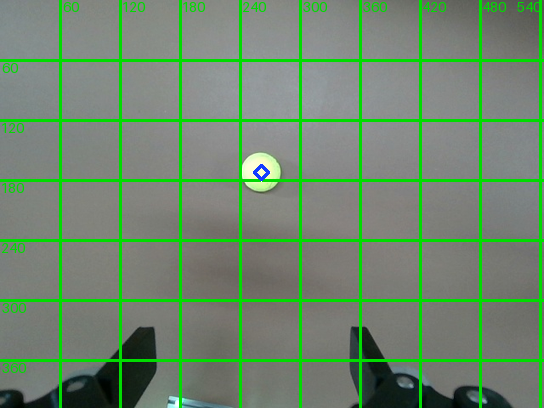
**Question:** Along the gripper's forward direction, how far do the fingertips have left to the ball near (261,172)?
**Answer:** In the pointing direction, the distance still to close between the jaws and the ball near (261,172) is 392 mm.

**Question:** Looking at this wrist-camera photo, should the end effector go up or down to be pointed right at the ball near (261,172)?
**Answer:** In the wrist camera frame, the gripper points at the ball near (261,172) by going up.

